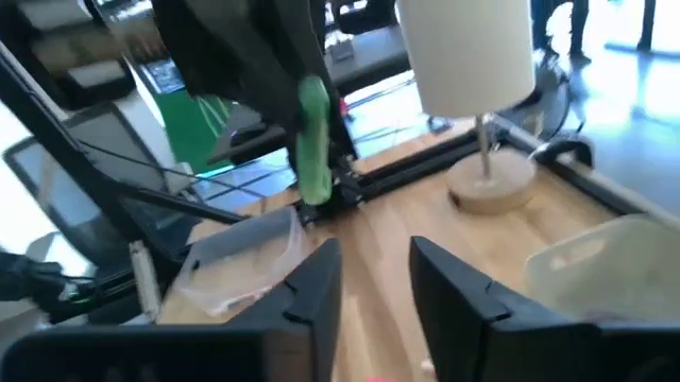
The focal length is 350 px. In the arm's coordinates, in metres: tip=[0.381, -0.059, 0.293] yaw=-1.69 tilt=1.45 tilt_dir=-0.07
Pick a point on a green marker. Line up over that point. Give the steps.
Green marker: pixel (313, 138)
Where the gripper would land: below the picture
Gap right in the picture: about -0.014 m
Gap up in the picture: about 0.043 m
Picture right, in the arm's axes = (cos(yaw), sin(yaw)) = (cos(-1.69), sin(-1.69)) = (-0.119, -0.993)
Picture up, in the arm's axes = (-sin(yaw), cos(yaw)) = (0.993, -0.119)
Move = gap right * picture right + gap up * picture up = -0.014 * (-0.119, -0.993) + 0.043 * (0.993, -0.119) = (0.044, 0.009) m
New position = tip + move = (0.381, -0.059) + (0.044, 0.009) = (0.425, -0.050) m
Distance to move = sqrt(0.044^2 + 0.009^2) = 0.045 m
Lined up to begin with (within 0.02 m)? 0.045 >= 0.02, so no
